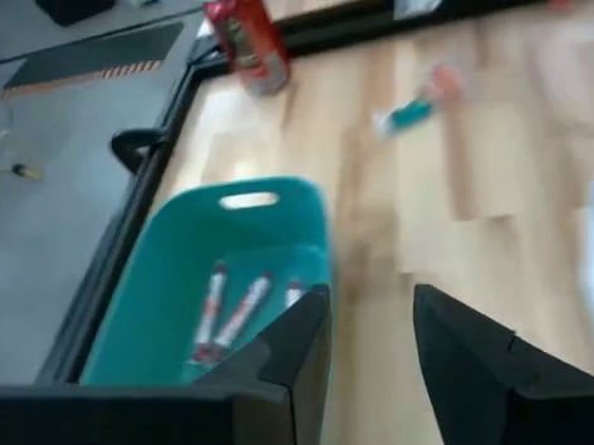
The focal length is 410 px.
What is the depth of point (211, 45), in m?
0.561
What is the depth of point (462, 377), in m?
0.075
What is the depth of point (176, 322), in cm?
32.0
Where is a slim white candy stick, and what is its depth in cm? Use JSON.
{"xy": [255, 294], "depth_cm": 32.7}
